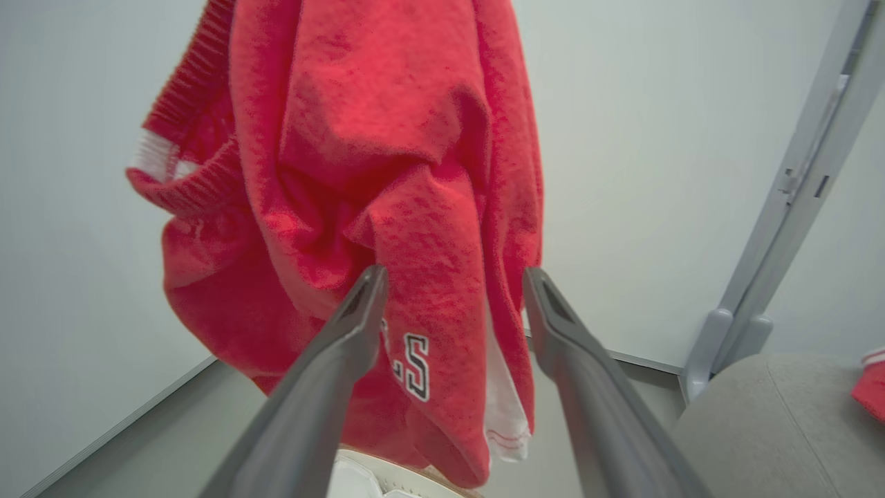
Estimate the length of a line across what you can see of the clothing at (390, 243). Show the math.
Real size ≈ 15.7 cm
Endpoints: (162, 243), (540, 243)
Size in the image = 540 - 162 = 378 px
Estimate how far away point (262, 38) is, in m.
0.108
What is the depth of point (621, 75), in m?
0.545
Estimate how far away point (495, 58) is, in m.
0.122
